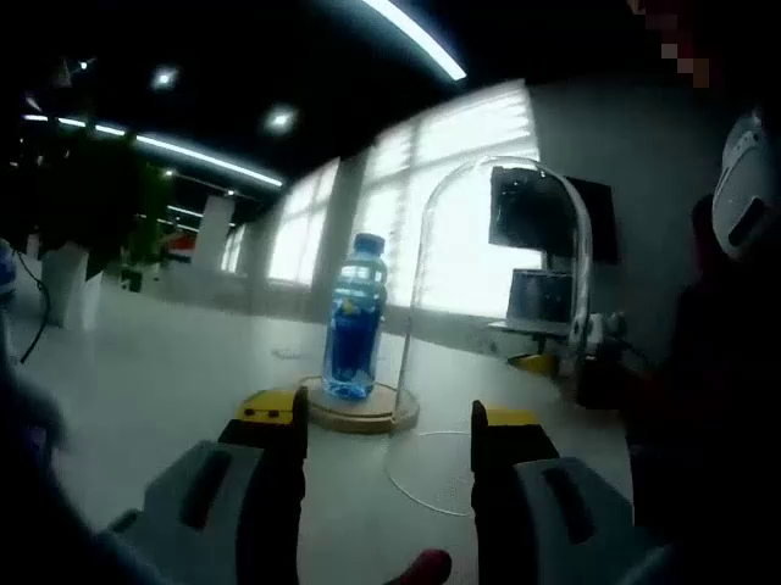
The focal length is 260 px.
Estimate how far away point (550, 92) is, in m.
1.293
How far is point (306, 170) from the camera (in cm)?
399.1
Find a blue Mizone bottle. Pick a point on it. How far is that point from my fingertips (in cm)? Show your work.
Where the fingertips would meet: at (391, 381), depth: about 12.4 cm
Blue Mizone bottle: at (354, 319), depth: about 30.2 cm
Forward = object depth - fingertip depth = 30.2 - 12.4 = 17.8 cm
Right of the fingertips: about -4.7 cm
Down from the fingertips: about -0.5 cm
Total distance = sqrt(forward^2 + right^2 + down^2) = sqrt(17.8^2 + (-4.7)^2 + (-0.5)^2) = 18.4 cm
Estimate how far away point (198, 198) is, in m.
3.928
